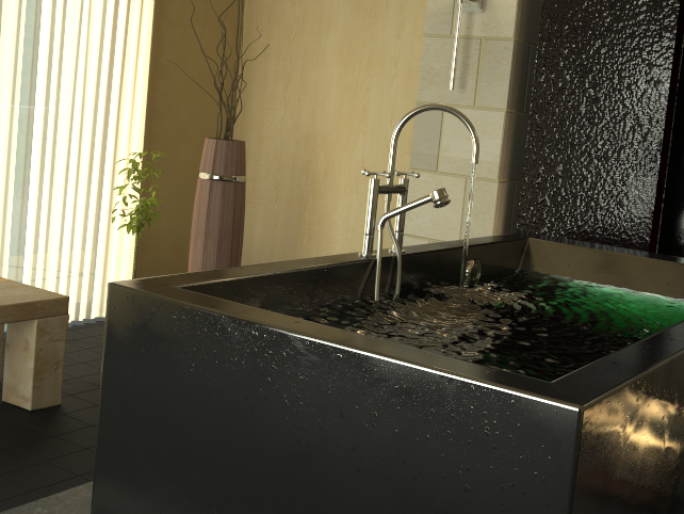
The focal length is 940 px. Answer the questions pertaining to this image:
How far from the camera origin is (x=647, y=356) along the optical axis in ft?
5.94

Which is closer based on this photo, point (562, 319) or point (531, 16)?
point (562, 319)

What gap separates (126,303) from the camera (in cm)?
201

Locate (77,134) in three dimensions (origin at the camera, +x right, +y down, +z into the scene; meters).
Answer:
(-1.25, -0.58, 4.49)

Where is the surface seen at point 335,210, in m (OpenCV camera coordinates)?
(-0.04, -0.25, 5.03)

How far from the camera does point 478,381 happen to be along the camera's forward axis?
60.7 inches

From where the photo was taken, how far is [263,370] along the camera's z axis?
71.1 inches

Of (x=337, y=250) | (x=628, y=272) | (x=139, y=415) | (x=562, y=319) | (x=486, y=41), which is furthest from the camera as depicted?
(x=337, y=250)

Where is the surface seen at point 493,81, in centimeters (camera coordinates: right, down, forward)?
(67, -77, 408)

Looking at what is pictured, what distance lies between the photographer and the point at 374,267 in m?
2.72

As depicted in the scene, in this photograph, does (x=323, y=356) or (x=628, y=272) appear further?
(x=628, y=272)

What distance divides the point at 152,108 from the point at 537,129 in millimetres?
2032

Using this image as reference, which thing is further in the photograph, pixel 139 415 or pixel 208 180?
pixel 208 180

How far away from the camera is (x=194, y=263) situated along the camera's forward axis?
4366mm

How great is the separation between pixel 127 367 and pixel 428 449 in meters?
0.73

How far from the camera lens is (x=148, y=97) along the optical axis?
485 cm

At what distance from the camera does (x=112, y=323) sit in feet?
6.70

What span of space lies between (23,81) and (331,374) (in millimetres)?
3023

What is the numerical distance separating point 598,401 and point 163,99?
3836 millimetres

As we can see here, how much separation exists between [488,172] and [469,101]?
0.33 meters

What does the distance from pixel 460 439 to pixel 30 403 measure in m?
2.26

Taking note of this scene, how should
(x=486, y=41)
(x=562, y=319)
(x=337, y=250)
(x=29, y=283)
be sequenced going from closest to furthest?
(x=562, y=319)
(x=486, y=41)
(x=29, y=283)
(x=337, y=250)

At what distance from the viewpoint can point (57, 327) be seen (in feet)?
11.3
